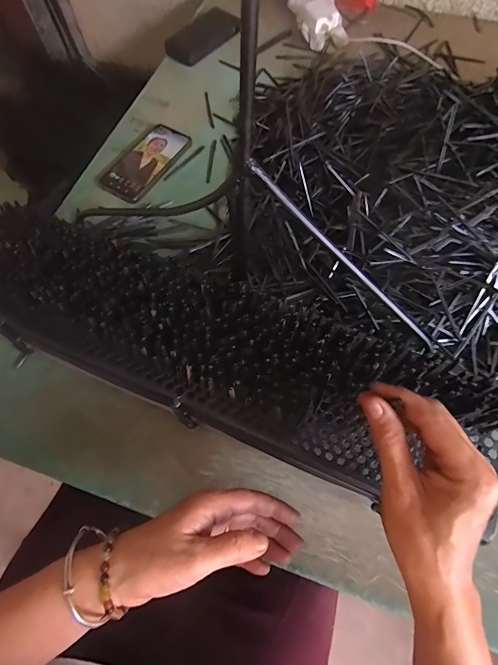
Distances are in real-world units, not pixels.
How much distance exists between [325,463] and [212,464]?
127mm

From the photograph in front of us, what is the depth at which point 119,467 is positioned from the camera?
15.42 inches

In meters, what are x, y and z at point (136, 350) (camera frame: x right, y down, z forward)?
(-0.107, 0.017, 0.334)

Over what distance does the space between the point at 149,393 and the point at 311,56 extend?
73.9cm

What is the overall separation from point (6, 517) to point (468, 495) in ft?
3.79

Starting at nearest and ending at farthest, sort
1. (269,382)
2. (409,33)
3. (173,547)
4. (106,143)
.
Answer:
(173,547) → (269,382) → (106,143) → (409,33)

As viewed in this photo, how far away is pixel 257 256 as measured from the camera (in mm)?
486

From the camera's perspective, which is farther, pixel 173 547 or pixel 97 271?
pixel 97 271

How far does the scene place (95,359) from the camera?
361 mm

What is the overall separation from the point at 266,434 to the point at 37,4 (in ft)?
4.67

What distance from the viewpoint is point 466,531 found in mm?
201

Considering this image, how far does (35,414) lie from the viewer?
42.1cm

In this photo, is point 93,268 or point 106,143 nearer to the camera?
point 93,268

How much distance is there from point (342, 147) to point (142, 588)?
1.855 feet

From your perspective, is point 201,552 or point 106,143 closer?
point 201,552

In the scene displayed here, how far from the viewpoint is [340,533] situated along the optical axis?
1.189 ft

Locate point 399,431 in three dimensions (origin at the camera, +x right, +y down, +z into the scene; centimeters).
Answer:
(9.7, 6.4, 22.8)

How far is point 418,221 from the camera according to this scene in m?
0.44

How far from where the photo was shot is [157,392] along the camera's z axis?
0.34 metres

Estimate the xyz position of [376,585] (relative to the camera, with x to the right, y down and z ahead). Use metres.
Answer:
(0.125, 0.248, 0.346)

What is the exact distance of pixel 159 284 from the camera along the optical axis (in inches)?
13.97

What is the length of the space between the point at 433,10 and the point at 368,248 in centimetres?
70.5

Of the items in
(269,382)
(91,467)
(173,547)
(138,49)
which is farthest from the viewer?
(138,49)
